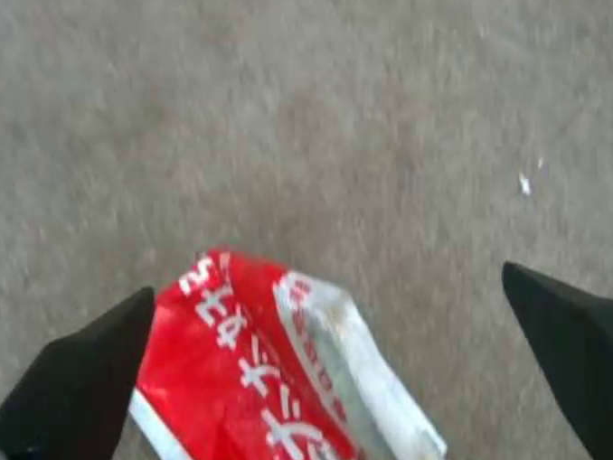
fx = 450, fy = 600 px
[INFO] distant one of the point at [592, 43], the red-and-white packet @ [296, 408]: the point at [592, 43]
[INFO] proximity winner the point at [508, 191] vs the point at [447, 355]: the point at [447, 355]
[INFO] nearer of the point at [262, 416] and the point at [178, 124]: the point at [262, 416]
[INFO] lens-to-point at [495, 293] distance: 9.4 inches
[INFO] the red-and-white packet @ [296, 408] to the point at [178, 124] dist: 5.3 inches
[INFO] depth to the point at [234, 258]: 7.5 inches
